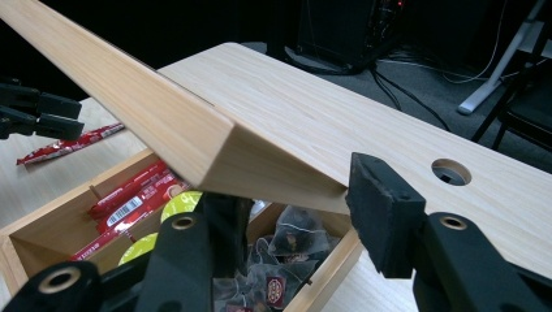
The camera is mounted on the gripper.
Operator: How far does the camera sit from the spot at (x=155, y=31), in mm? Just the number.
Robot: 1050
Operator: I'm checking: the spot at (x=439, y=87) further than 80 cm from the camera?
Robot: Yes
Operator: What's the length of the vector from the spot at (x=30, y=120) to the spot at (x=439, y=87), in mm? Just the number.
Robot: 1930
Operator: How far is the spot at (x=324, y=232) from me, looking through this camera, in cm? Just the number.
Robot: 25
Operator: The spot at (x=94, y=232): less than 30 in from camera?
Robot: Yes
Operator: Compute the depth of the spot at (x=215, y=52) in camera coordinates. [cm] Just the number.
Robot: 64
